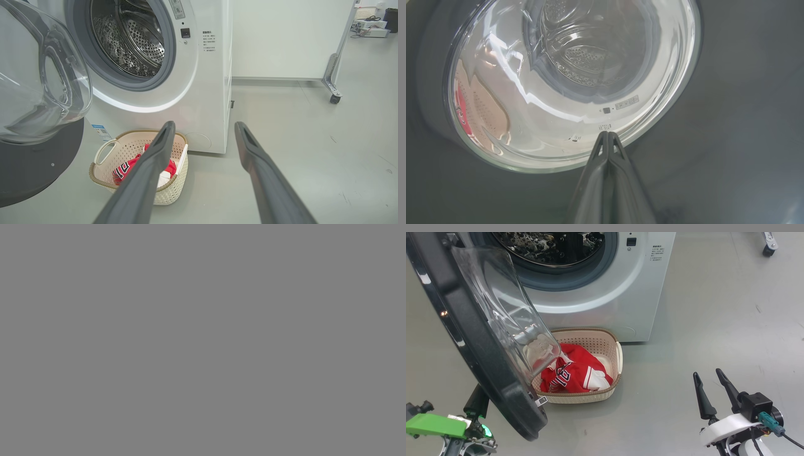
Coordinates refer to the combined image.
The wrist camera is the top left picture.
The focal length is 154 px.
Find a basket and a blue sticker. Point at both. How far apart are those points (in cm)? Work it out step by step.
Basket: at (136, 132), depth ≈ 53.7 cm
Blue sticker: at (101, 132), depth ≈ 61.5 cm
Offset in the image plane ≈ 17.5 cm
Depth offset = 61.5 - 53.7 = 7.8 cm
Straight-line distance = √(offset in the image plane² + depth offset²) = √(17.5² + 7.8²) = 19.2 cm
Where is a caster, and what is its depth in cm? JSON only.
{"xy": [334, 98], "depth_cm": 73.9}
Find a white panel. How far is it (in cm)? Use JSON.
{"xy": [279, 37], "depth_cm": 76.4}
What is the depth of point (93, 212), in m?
0.448
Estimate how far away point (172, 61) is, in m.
0.383
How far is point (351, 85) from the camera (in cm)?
85.8
